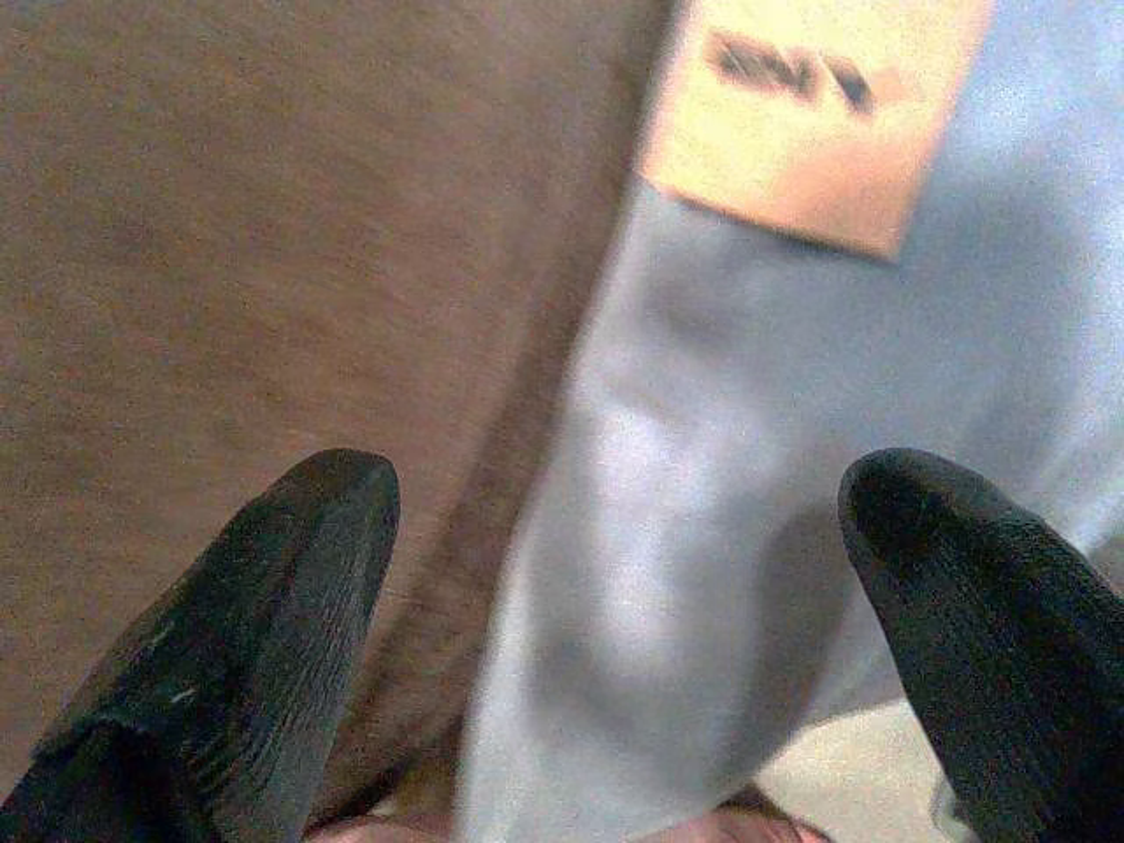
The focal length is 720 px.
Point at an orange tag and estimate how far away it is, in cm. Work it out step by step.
Position in the image: (817, 115)
Edges: (676, 46), (938, 133)
Span in the image = √((938 - 676)² + (133 - 46)²) = 276 px
Actual span ≈ 4.3 cm
Distance = focal length · actual span / span in the image = 720 · 4.3 / 276 = 11.2 cm
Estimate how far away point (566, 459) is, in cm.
15.0
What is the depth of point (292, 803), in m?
0.073
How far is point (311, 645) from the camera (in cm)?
7.4
